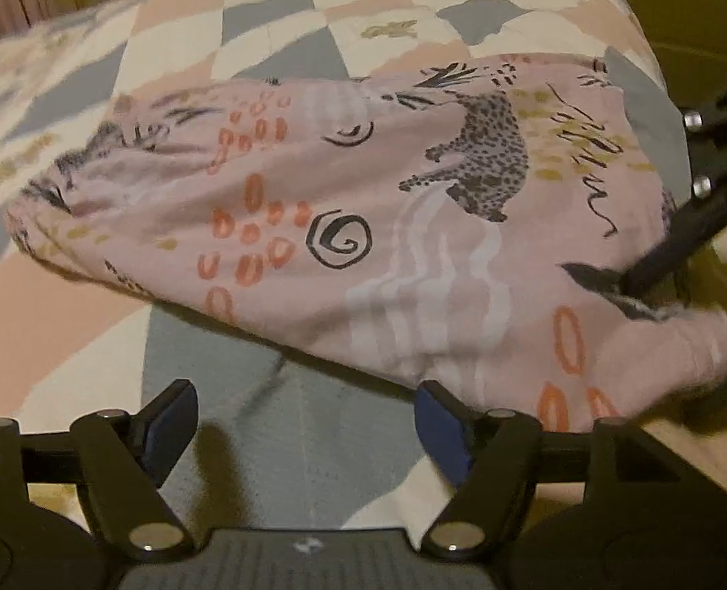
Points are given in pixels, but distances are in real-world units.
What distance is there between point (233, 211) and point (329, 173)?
0.159 feet

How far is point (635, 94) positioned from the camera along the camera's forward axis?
29.4 centimetres

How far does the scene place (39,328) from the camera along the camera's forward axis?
0.656 feet

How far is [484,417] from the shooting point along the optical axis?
0.362 ft

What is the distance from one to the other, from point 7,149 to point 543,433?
1.675ft

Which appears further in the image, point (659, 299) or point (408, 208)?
point (408, 208)

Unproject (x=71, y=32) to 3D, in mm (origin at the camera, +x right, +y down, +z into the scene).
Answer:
(-635, -580, 879)

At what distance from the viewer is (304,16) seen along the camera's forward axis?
1.669ft

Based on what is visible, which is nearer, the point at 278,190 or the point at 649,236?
the point at 649,236

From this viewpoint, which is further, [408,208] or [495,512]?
[408,208]

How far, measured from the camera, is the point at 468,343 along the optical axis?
16.3 centimetres

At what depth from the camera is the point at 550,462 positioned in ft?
0.32

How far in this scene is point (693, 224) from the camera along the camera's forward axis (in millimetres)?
155

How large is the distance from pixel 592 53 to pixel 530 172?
0.21 meters

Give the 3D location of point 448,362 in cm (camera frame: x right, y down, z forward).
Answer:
(2.7, 2.2, 16.2)

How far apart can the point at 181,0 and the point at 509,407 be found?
72.1 cm

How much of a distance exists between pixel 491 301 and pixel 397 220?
69 millimetres

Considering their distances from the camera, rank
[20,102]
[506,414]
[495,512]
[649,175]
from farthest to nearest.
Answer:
[20,102] > [649,175] > [506,414] > [495,512]

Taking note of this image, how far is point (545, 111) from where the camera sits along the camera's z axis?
274 mm

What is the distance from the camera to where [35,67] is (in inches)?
26.76

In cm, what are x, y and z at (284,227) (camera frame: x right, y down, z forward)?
(-3.4, -2.9, 21.5)

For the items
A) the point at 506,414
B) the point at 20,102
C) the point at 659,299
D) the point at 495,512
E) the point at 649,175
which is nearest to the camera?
the point at 495,512

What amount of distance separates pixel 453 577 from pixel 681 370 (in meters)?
0.13
